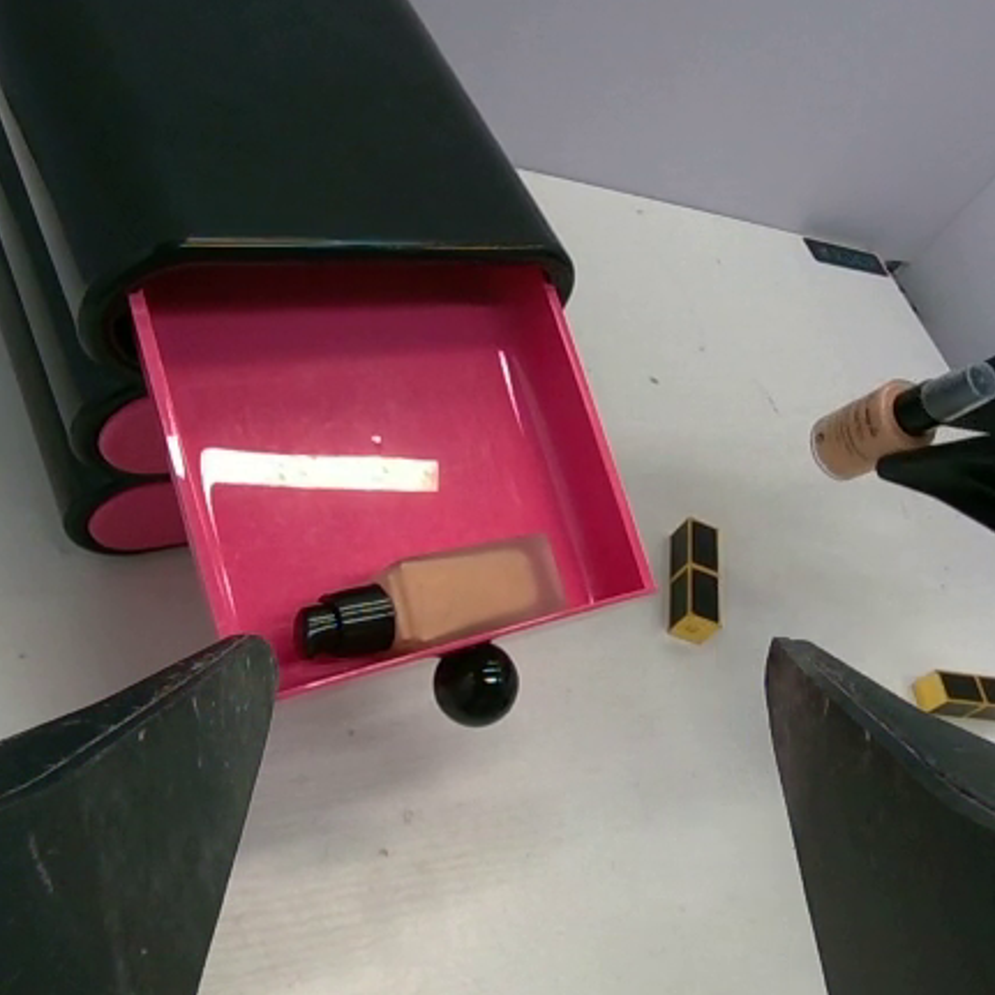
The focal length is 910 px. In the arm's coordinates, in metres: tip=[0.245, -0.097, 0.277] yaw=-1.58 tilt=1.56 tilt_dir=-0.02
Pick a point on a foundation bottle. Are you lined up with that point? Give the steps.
Foundation bottle: at (878, 425)
Spot straight below the gripper: (221, 993)
Error right in the picture: about 0.226 m
Error up in the picture: about 0.244 m
Picture right, in the arm's axes = (cos(yaw), sin(yaw)) = (cos(-1.58), sin(-1.58)) = (-0.009, -1.000)
Picture up, in the arm's axes = (-sin(yaw), cos(yaw)) = (1.000, -0.009)
Move = error right * picture right + error up * picture up = 0.226 * (-0.009, -1.000) + 0.244 * (1.000, -0.009) = (0.242, -0.228) m
Target = tip + move = (0.245, -0.097) + (0.242, -0.228) = (0.487, -0.325) m
Distance to move = sqrt(0.242^2 + (-0.228)^2) = 0.332 m
Lined up (within 0.02 m)? 0.332 >= 0.02, so no
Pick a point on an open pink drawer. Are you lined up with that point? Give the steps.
Open pink drawer: at (289, 386)
Spot straight below the gripper: (221, 993)
Error right in the picture: about -0.040 m (measured parallel to the ground, though from here the point appears right of the landing spot)
Error up in the picture: about 0.177 m
Picture right, in the arm's axes = (cos(yaw), sin(yaw)) = (cos(-1.58), sin(-1.58)) = (-0.009, -1.000)
Picture up, in the arm's axes = (-sin(yaw), cos(yaw)) = (1.000, -0.009)
Move = error right * picture right + error up * picture up = -0.040 * (-0.009, -1.000) + 0.177 * (1.000, -0.009) = (0.177, 0.038) m
Target = tip + move = (0.245, -0.097) + (0.177, 0.038) = (0.422, -0.059) m
Distance to move = sqrt(0.177^2 + 0.038^2) = 0.181 m
Lined up (within 0.02 m)? 0.181 >= 0.02, so no
